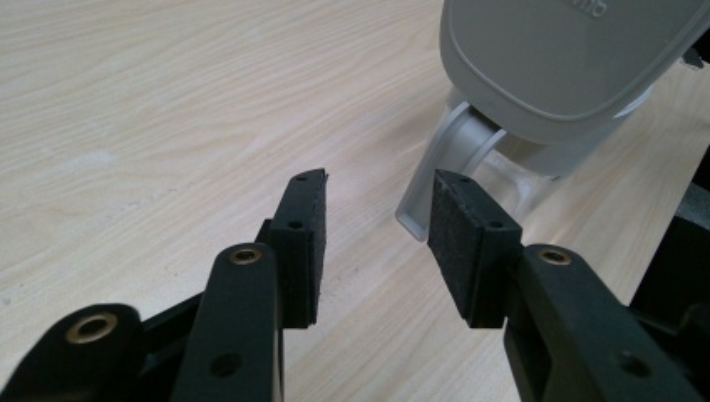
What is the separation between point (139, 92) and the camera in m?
0.25

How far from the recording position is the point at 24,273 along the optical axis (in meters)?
0.17

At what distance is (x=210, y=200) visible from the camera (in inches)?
8.30

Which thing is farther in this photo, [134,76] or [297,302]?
[134,76]

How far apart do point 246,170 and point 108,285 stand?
96 mm

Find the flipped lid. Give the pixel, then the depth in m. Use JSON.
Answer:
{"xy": [570, 67], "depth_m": 0.115}

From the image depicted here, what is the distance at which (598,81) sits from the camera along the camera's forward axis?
0.364 ft

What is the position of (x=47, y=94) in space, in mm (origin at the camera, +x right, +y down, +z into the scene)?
(-203, -71, 238)

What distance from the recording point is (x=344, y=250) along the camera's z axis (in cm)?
20.6

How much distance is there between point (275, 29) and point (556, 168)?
27.0 centimetres

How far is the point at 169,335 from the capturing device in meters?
0.07

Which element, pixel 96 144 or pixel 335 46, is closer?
pixel 96 144

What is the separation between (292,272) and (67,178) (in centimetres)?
19.5

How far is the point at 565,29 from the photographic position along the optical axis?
0.366 feet

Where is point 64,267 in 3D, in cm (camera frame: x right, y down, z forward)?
(-14.1, 3.2, 17.5)

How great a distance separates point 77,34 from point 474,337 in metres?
0.35

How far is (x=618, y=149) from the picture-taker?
0.994 ft

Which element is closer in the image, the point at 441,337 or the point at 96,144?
the point at 441,337
